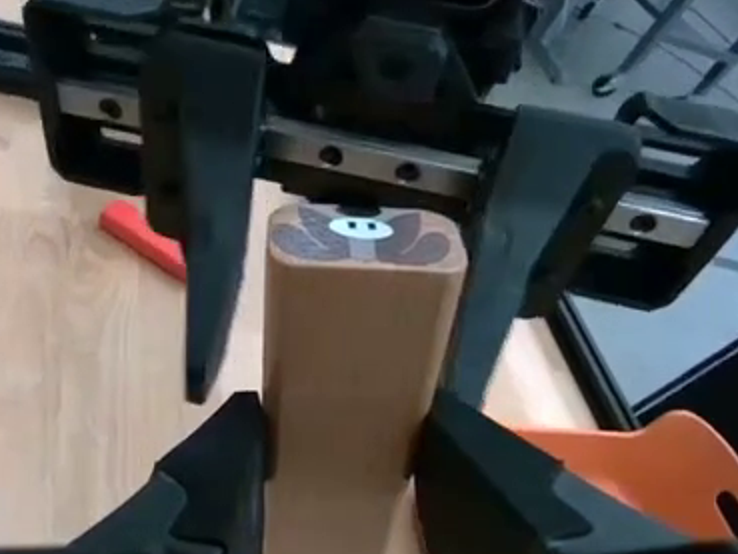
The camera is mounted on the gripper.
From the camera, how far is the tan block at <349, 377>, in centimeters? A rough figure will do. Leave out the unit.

9

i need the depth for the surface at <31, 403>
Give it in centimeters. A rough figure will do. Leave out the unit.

32

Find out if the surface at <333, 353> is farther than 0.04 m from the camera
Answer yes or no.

Yes

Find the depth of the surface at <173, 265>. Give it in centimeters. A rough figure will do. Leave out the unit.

42

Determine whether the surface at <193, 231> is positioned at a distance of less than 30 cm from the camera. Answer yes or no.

Yes

